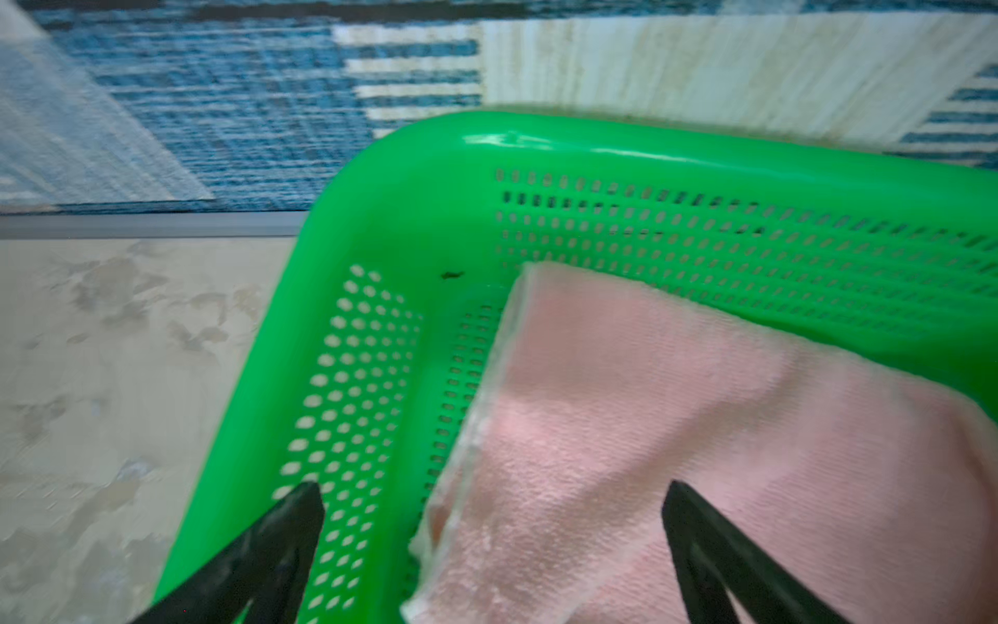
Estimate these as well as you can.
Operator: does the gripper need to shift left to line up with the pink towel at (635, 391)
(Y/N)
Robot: N.
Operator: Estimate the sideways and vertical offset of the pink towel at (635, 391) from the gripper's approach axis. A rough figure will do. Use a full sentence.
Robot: The sideways and vertical offset from the gripper's axis to the pink towel at (635, 391) is 8 cm right and 3 cm down.
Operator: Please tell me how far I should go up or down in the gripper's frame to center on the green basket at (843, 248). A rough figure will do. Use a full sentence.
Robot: For the arm to point straight at the green basket at (843, 248), its up/down shift in the tool frame is 4 cm up.
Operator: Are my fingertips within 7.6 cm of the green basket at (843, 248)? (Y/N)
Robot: N.
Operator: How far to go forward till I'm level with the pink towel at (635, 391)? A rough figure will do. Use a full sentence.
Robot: Along where the gripper points, the separation between its tips and the pink towel at (635, 391) is 8 cm.
